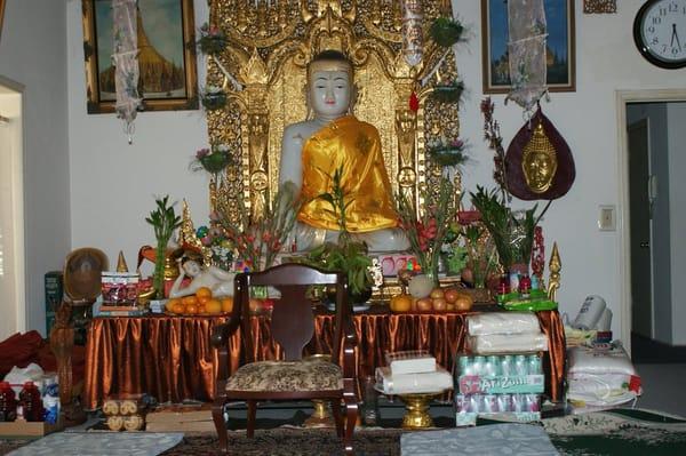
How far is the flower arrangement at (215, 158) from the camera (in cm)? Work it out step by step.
Edges: (192, 161), (233, 161)
True span ~ 30.2 cm
Span in pixels = 233 - 192 = 41 px
Focal length ~ 850 px
Distance from the camera = focal length * true span / span in pixels = 850 * 30.2 / 41 = 626.1 cm
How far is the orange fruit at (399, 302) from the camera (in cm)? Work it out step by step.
Edges: (389, 303), (412, 303)
True span ~ 12.4 cm
Span in pixels = 412 - 389 = 23 px
Distance from the camera = focal length * true span / span in pixels = 850 * 12.4 / 23 = 458.3 cm
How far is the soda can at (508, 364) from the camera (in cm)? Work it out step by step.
Edges: (506, 354), (508, 377)
True span ~ 11.4 cm
Span in pixels = sqrt((508 - 506)**2 + (377 - 354)**2) = 23 px
Distance from the camera = focal length * true span / span in pixels = 850 * 11.4 / 23 = 421.3 cm
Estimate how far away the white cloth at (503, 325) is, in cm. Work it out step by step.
Edges: (466, 324), (538, 321)
True span ~ 36.7 cm
Span in pixels = sqrt((538 - 466)**2 + (324 - 321)**2) = 72 px
Distance from the camera = focal length * true span / span in pixels = 850 * 36.7 / 72 = 433.3 cm
